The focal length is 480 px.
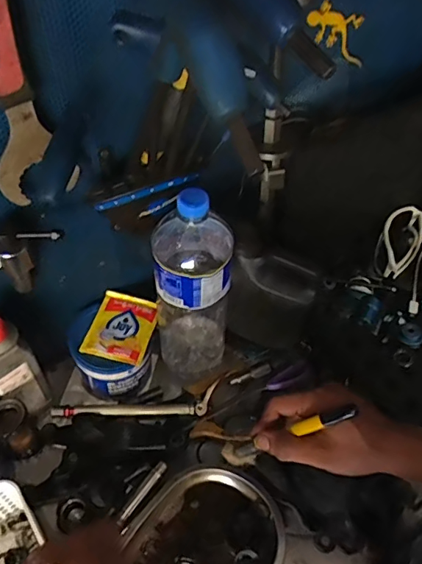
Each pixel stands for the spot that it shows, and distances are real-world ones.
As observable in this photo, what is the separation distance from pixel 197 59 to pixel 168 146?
21.4 cm

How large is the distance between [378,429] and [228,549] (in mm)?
232

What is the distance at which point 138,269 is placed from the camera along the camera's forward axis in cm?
63.5

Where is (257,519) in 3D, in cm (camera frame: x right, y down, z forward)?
(5.4, 27.4, 55.3)

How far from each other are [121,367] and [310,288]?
0.25 metres

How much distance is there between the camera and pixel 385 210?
0.73m

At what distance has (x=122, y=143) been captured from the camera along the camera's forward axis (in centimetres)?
50.6

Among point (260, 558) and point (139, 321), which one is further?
point (139, 321)

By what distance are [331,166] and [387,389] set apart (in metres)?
0.30

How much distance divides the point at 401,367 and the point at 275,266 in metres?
0.22

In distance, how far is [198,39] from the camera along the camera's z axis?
26.0 centimetres

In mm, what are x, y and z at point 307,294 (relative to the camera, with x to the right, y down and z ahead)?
(115, 14, 570)

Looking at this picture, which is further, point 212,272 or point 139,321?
point 139,321

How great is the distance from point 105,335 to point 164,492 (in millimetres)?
202

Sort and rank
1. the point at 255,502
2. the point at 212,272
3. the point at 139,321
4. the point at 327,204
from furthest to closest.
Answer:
the point at 327,204 > the point at 139,321 > the point at 255,502 > the point at 212,272

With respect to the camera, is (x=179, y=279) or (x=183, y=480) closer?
(x=179, y=279)

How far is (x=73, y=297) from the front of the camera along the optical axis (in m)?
0.62

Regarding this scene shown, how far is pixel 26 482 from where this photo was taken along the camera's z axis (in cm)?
58.2

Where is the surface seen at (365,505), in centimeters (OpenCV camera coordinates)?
(17.2, 24.9, 53.5)

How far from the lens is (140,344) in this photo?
605 mm

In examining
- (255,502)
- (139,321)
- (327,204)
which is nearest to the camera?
(255,502)

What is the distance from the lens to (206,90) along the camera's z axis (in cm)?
26.5

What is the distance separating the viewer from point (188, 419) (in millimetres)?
631
